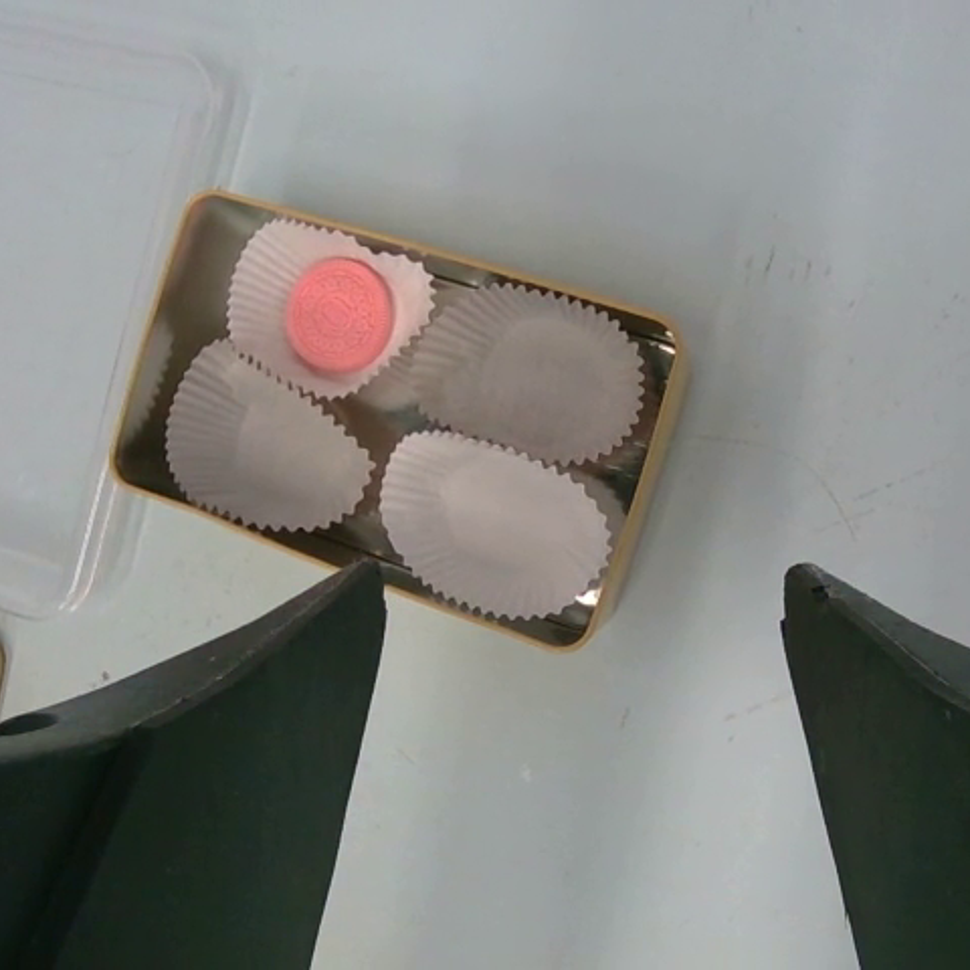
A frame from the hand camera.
<question>Between the pink cookie at (338,308) and the gold tin at (221,221), which object is the farther one from the gripper's fingertips?</question>
<answer>the gold tin</answer>
<question>Determine whether the paper cup at (490,526) lies to the right or left of the gripper in image coordinates.</question>
<answer>left</answer>
<question>In image coordinates, must the pink cookie at (338,308) move up or down to reach the paper cup at (490,526)?</question>
<answer>down</answer>
